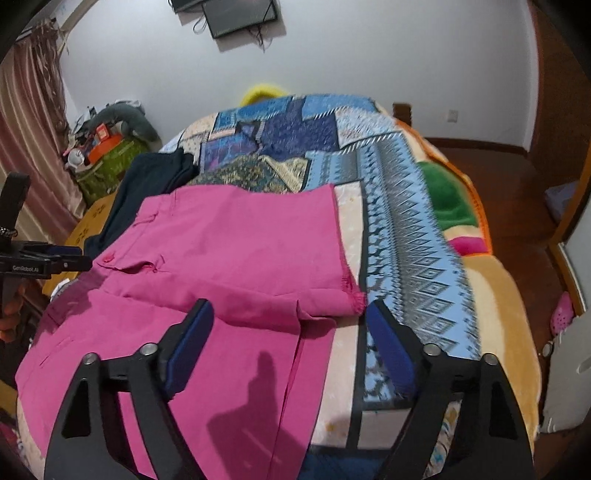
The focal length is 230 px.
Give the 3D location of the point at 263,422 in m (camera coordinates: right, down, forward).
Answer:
(-0.017, 0.117, 0.117)

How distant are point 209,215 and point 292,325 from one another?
0.602 feet

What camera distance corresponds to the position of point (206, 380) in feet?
0.446

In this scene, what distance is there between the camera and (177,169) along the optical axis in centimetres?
42.7

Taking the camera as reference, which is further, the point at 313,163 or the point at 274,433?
the point at 313,163

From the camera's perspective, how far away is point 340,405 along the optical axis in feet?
0.396

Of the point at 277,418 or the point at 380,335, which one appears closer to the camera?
the point at 380,335

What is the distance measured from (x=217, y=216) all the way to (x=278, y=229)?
8.5 cm

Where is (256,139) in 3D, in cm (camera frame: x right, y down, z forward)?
(-8.1, -26.1, 51.7)

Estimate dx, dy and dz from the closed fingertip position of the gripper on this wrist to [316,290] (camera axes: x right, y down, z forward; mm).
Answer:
(18, -5, 27)

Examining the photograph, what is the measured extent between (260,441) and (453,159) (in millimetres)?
1678

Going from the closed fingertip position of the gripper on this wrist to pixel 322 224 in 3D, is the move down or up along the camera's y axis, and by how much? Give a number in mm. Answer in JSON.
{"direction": "up", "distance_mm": 59}

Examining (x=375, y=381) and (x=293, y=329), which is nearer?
(x=375, y=381)

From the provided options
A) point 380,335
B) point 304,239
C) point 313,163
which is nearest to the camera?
point 380,335

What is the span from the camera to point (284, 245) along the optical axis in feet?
0.734

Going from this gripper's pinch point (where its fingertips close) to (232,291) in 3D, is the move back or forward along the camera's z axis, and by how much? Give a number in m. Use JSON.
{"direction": "forward", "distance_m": 0.034}

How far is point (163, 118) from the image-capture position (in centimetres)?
128.8

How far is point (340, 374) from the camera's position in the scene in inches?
5.36

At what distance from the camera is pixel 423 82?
0.956 m

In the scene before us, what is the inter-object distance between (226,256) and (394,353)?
175 mm

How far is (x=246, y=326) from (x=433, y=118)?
165.1 centimetres

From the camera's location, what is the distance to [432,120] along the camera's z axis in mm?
1135

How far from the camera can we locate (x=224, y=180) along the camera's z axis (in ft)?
1.137

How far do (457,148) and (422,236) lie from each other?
1.655 meters

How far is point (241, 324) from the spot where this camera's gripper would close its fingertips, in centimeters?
6.2

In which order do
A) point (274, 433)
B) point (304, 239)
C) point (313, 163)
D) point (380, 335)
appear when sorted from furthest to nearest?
point (313, 163), point (304, 239), point (274, 433), point (380, 335)

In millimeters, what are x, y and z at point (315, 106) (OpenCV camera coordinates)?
(67, -345, 493)
